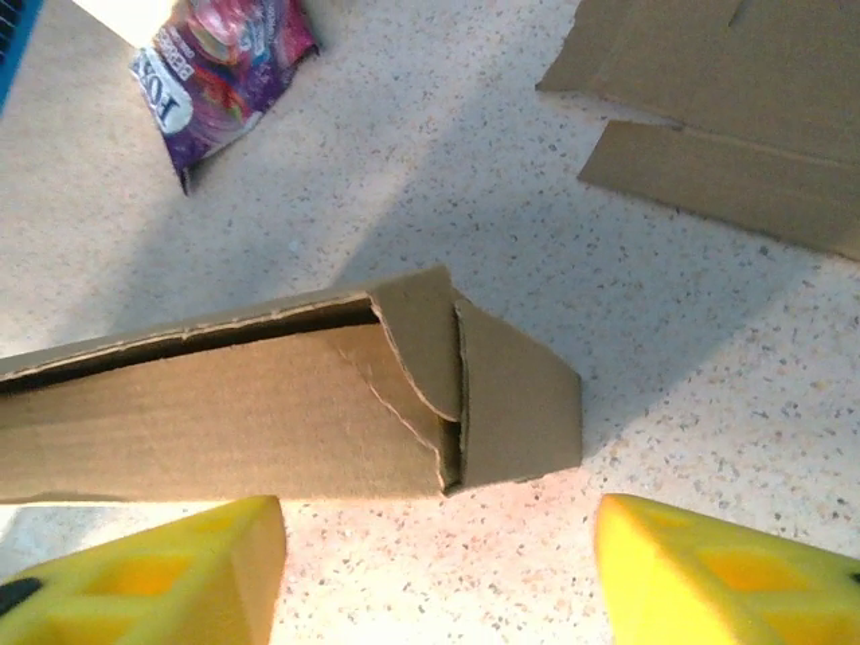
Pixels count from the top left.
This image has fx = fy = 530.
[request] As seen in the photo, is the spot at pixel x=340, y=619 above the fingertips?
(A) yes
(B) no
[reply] B
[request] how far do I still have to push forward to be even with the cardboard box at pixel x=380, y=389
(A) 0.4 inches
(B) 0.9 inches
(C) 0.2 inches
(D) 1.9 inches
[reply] B
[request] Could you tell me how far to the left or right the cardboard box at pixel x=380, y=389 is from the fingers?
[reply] 0.5 inches to the left
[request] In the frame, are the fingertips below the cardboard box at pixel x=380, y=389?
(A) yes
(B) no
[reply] A
